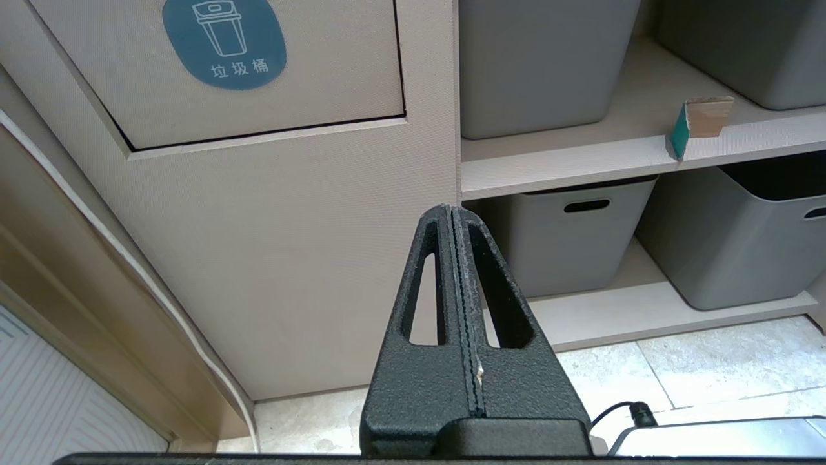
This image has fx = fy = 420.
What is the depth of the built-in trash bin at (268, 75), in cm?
39.2
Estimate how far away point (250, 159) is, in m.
0.457
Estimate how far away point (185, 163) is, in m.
0.452
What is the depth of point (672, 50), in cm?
78.8
